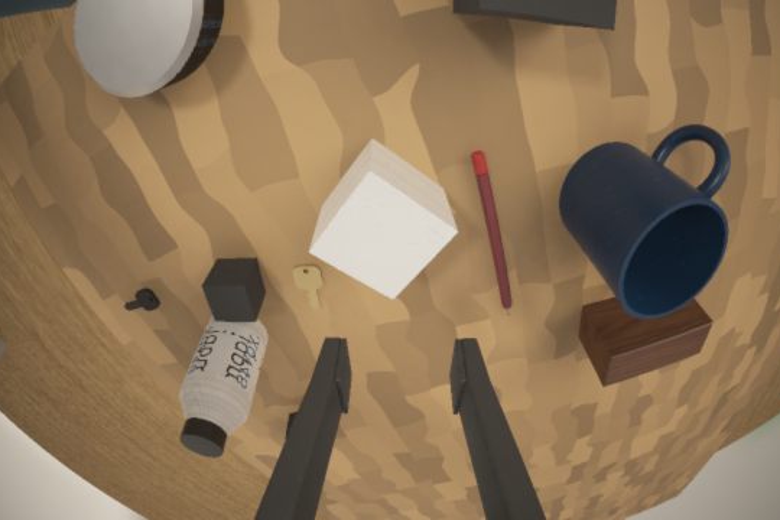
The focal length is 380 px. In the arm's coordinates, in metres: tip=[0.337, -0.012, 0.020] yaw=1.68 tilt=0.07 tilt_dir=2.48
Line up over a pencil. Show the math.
Pencil: pixel (493, 227)
Where the gripper would land: (394, 243)
Error right in the picture: about 0.064 m
Error up in the picture: about -0.017 m (measured in the arm's xy plane; from this camera angle, the point appears above the landing spot)
Picture right, in the arm's axes = (cos(yaw), sin(yaw)) = (cos(1.68), sin(1.68)) = (-0.109, 0.994)
Picture up, in the arm's axes = (-sin(yaw), cos(yaw)) = (-0.994, -0.109)
Move = error right * picture right + error up * picture up = 0.064 * (-0.109, 0.994) + (-0.017) * (-0.994, -0.109) = (0.010, 0.065) m
Goal = tip + move = (0.337, -0.012) + (0.010, 0.065) = (0.347, 0.053) m
Length of the move = sqrt(0.010^2 + 0.065^2) = 0.066 m
Already lined up (within 0.02 m)? 0.066 >= 0.02, so no
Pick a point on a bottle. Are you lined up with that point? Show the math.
Bottle: pixel (221, 384)
Where the gripper would land: (394, 243)
Error right in the picture: about -0.113 m
Error up in the picture: about -0.093 m
Picture right, in the arm's axes = (cos(yaw), sin(yaw)) = (cos(1.68), sin(1.68)) = (-0.109, 0.994)
Picture up, in the arm's axes = (-sin(yaw), cos(yaw)) = (-0.994, -0.109)
Move = error right * picture right + error up * picture up = -0.113 * (-0.109, 0.994) + (-0.093) * (-0.994, -0.109) = (0.105, -0.102) m
Goal = tip + move = (0.337, -0.012) + (0.105, -0.102) = (0.442, -0.114) m
Length of the move = sqrt(0.105^2 + (-0.102)^2) = 0.146 m
Lined up (within 0.02 m)? 0.146 >= 0.02, so no
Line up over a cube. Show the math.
Cube: pixel (383, 221)
Where the gripper would land: (394, 243)
Error right in the picture: about -0.005 m
Error up in the picture: about 0.012 m
Picture right, in the arm's axes = (cos(yaw), sin(yaw)) = (cos(1.68), sin(1.68)) = (-0.109, 0.994)
Picture up, in the arm's axes = (-sin(yaw), cos(yaw)) = (-0.994, -0.109)
Move = error right * picture right + error up * picture up = -0.005 * (-0.109, 0.994) + 0.012 * (-0.994, -0.109) = (-0.011, -0.006) m
Goal = tip + move = (0.337, -0.012) + (-0.011, -0.006) = (0.326, -0.018) m
Length of the move = sqrt((-0.011)^2 + (-0.006)^2) = 0.013 m
Already lined up (within 0.02 m)? 0.013 < 0.02, so yes
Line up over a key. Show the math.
Key: pixel (309, 282)
Where the gripper would land: (394, 243)
Error right in the picture: about -0.057 m
Error up in the picture: about -0.062 m
Picture right, in the arm's axes = (cos(yaw), sin(yaw)) = (cos(1.68), sin(1.68)) = (-0.109, 0.994)
Picture up, in the arm's axes = (-sin(yaw), cos(yaw)) = (-0.994, -0.109)
Move = error right * picture right + error up * picture up = -0.057 * (-0.109, 0.994) + (-0.062) * (-0.994, -0.109) = (0.068, -0.050) m
Goal = tip + move = (0.337, -0.012) + (0.068, -0.050) = (0.405, -0.062) m
Length of the move = sqrt(0.068^2 + (-0.050)^2) = 0.084 m
Already lined up (within 0.02 m)? 0.084 >= 0.02, so no
